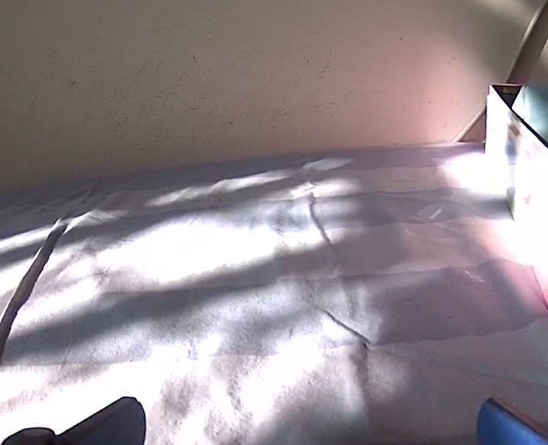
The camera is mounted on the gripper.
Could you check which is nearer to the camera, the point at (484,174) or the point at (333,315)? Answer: point at (333,315)
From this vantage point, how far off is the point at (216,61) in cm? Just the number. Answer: 48.5
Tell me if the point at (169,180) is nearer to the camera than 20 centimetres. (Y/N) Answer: N
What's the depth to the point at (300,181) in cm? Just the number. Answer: 44.3
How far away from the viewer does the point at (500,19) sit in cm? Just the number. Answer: 46.0
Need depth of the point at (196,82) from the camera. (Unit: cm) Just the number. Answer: 49.4
